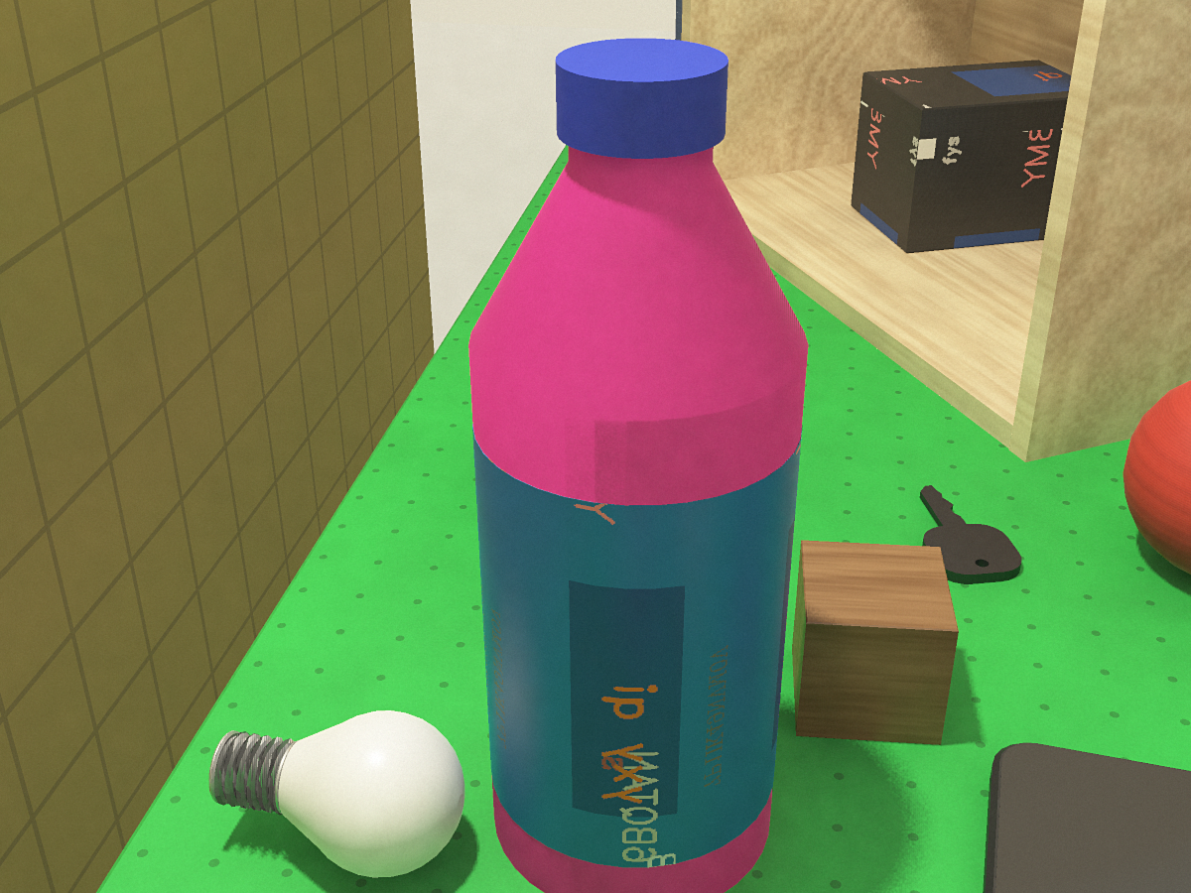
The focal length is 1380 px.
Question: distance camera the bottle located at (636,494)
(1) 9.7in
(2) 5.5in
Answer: 1

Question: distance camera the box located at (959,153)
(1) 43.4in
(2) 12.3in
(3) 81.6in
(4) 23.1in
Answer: 4

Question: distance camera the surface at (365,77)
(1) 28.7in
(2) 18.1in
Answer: 1

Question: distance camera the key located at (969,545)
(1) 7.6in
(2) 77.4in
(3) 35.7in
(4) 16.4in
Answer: 4

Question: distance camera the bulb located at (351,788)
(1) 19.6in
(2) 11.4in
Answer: 2

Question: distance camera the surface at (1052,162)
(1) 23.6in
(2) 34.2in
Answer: 1

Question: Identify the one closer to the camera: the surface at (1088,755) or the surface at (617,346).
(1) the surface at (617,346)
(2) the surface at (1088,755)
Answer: 1

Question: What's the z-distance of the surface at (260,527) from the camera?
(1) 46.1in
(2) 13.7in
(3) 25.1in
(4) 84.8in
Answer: 3

